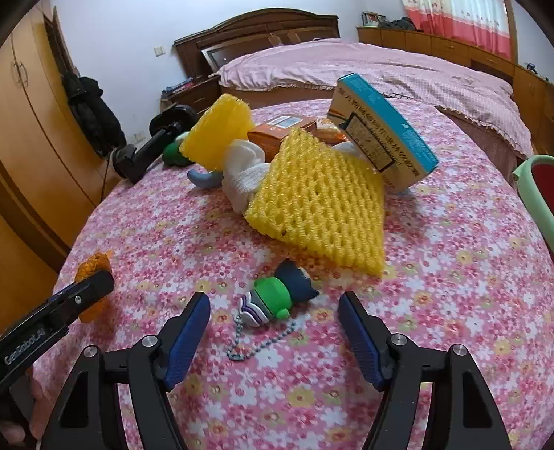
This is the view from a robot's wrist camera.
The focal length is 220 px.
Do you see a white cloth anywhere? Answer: yes
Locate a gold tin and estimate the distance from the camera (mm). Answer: no gold tin visible
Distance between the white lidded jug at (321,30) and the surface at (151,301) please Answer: not visible
